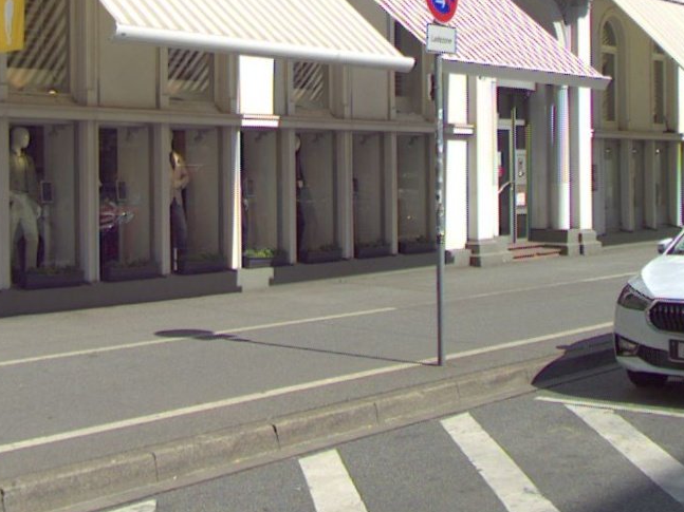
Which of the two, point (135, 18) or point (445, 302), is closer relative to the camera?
point (135, 18)

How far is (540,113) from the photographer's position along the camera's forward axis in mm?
20879

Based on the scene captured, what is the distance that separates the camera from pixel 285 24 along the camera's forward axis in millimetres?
11019

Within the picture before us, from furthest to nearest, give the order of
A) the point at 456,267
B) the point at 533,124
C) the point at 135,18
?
the point at 533,124, the point at 456,267, the point at 135,18

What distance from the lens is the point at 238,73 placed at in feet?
45.1

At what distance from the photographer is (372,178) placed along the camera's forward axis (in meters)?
16.7

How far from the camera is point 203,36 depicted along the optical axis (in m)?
9.65

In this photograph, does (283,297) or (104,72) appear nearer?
(104,72)

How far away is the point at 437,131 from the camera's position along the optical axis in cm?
1746

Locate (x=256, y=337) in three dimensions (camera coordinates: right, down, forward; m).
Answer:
(-0.81, 0.73, 9.92)

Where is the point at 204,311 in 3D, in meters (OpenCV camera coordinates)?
(-1.54, 0.61, 11.74)

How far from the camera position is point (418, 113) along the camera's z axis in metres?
17.3

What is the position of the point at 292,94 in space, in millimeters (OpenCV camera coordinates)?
(-701, -2162, 14597)

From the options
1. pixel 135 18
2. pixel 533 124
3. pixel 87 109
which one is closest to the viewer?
pixel 135 18

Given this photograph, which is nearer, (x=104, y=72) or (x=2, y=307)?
(x=2, y=307)

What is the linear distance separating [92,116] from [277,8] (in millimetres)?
2440

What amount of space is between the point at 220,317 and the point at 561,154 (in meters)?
11.1

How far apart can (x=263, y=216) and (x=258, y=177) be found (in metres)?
0.55

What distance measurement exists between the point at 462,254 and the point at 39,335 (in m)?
9.43

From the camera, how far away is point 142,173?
511 inches

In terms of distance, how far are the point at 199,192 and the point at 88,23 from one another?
314 cm

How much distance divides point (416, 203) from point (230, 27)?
810 cm

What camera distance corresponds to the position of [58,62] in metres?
12.2
